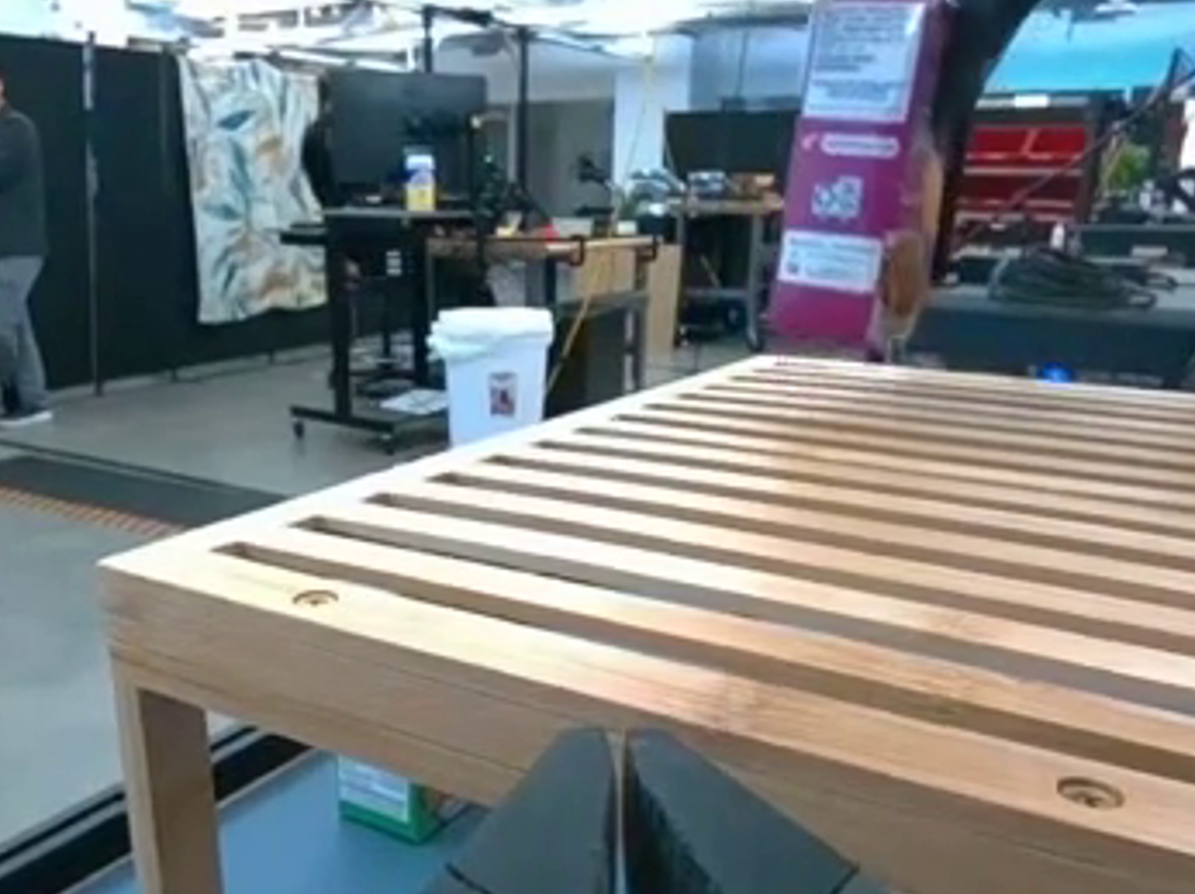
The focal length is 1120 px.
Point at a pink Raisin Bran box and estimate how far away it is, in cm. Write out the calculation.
Pixel: (868, 160)
Opposite edges: (792, 157), (939, 178)
Span in the image = √((939 - 792)² + (178 - 157)²) = 148 px
Physical span ≈ 5.8 cm
Depth = focal length × physical span / span in the image = 1120 × 5.8 / 148 = 43.9 cm
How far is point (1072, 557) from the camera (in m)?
0.243
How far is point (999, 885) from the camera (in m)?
0.153
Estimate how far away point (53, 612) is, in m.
2.820
